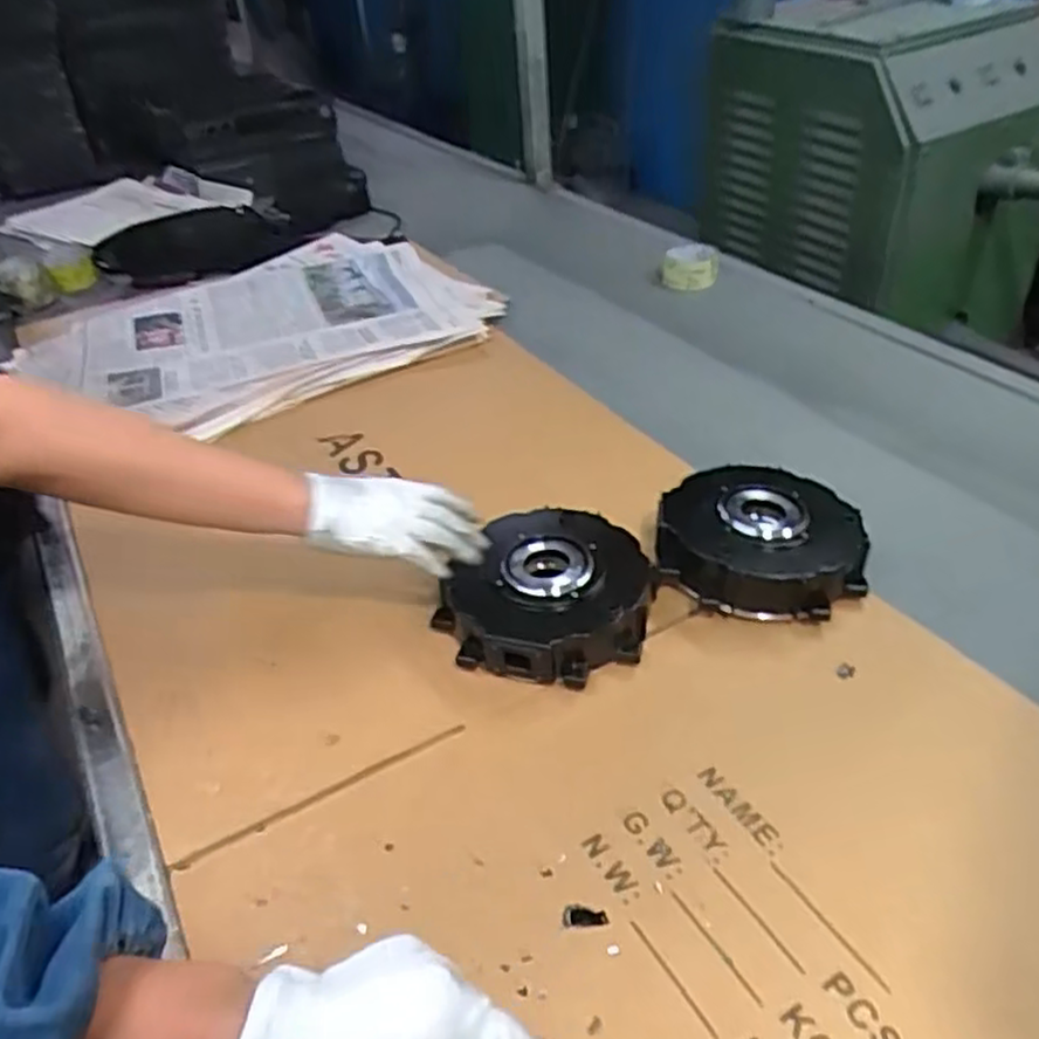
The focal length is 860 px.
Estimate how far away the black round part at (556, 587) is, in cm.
72.9
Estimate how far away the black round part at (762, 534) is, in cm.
77.6
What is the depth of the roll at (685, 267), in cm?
132.9
